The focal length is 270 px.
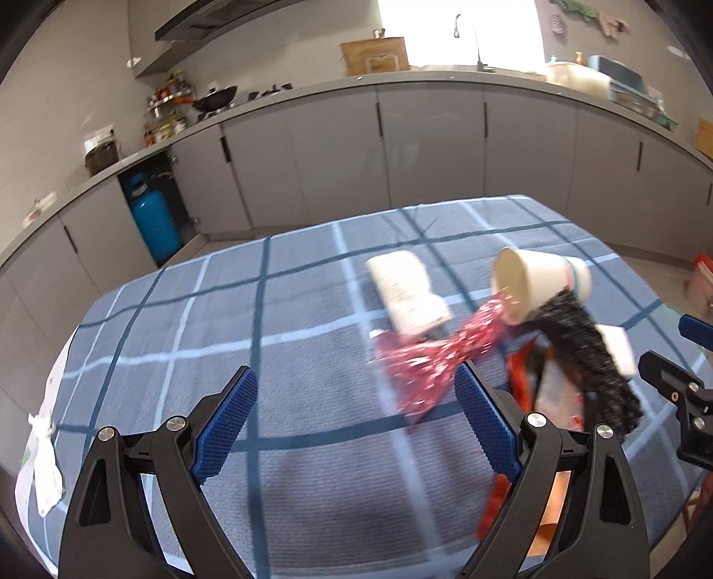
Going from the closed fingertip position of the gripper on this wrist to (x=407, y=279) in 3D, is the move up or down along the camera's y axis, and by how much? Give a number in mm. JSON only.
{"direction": "up", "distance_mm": 47}

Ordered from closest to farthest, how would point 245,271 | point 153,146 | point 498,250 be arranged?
point 498,250, point 245,271, point 153,146

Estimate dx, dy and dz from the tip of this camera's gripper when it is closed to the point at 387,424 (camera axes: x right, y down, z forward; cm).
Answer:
(2.3, 5.5, 4.0)

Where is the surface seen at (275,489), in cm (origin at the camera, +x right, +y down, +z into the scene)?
(-5.1, 12.9, 14.2)

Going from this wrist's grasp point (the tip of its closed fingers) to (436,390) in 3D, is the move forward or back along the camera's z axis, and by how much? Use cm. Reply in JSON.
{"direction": "forward", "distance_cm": 2.4}

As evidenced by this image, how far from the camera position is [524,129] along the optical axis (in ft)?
2.61

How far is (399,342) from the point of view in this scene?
0.18m

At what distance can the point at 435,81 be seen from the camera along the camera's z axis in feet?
2.59

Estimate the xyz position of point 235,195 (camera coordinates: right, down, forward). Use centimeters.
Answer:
(-65.5, -54.1, 137.5)

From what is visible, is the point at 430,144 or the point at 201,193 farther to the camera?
the point at 201,193

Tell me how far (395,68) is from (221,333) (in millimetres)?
1494

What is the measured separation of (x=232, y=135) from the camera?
113.5 cm

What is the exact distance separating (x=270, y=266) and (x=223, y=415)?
0.28m

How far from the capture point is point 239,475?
0.15m

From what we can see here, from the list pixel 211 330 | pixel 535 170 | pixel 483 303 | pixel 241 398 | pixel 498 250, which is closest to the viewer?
pixel 241 398

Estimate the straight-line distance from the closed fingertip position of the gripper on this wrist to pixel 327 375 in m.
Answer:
0.09

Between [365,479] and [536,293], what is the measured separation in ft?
0.59

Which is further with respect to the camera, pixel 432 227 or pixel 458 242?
pixel 432 227

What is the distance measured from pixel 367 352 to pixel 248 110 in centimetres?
131.6

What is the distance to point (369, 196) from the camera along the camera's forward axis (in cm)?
121.0

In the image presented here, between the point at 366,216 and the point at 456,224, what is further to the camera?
the point at 366,216

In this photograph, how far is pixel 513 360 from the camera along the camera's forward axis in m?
0.18

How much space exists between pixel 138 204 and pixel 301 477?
69.85 inches

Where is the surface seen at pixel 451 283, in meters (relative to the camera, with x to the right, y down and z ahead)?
(0.100, -0.009, 0.270)

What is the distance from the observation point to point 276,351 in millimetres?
237

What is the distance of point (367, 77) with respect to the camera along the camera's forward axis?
0.84 meters

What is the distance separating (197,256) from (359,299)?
169.4cm
